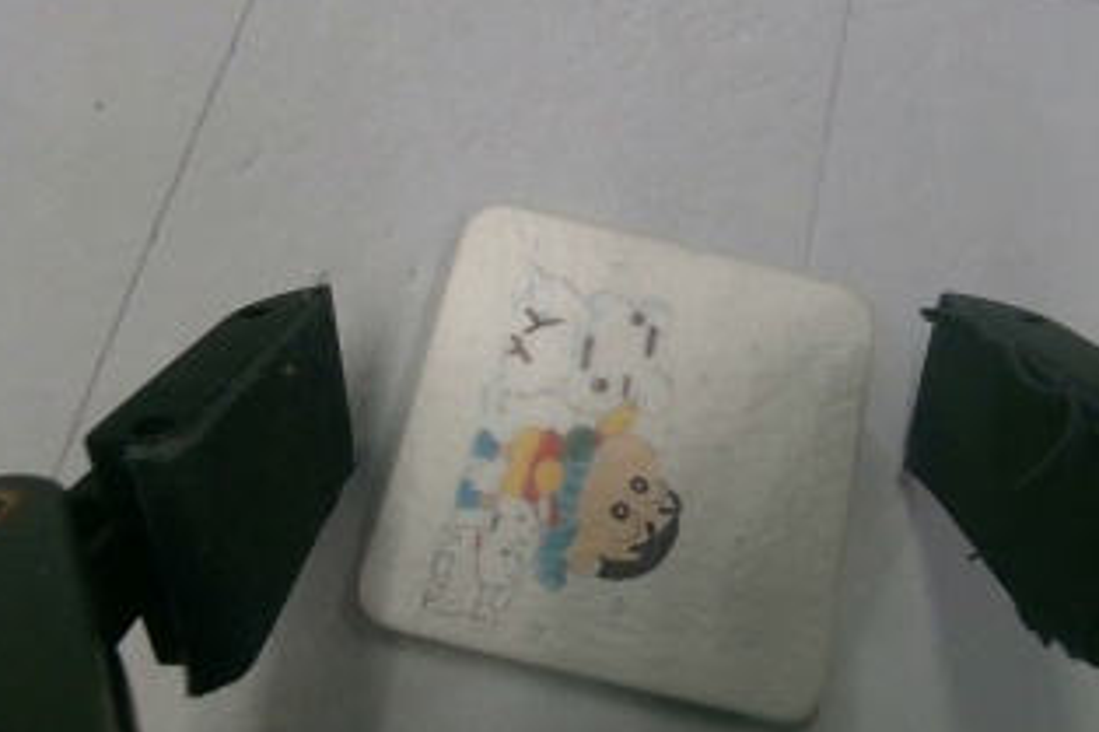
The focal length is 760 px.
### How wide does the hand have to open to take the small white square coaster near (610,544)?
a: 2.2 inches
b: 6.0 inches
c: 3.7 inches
a

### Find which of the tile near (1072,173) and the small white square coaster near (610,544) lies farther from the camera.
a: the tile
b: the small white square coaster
a

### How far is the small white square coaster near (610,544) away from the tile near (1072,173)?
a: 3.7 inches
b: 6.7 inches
a

